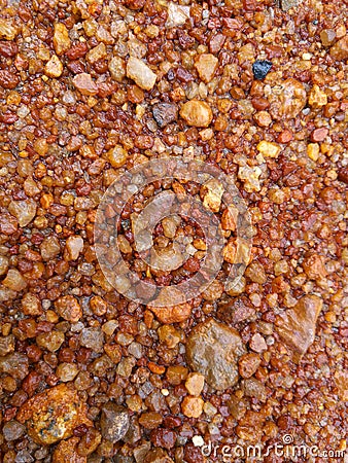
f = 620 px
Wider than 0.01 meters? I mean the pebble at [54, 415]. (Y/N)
Y
